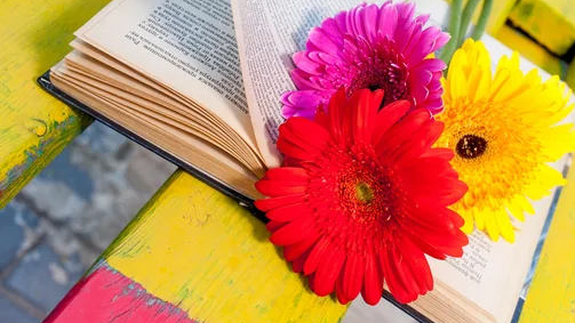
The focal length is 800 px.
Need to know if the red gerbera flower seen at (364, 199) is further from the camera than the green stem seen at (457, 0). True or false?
false
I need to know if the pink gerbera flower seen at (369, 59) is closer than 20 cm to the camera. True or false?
false
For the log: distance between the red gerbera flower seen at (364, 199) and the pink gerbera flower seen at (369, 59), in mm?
70
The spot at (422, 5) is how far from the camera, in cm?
51
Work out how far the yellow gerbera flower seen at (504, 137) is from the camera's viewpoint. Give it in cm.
40
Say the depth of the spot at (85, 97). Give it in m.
0.43
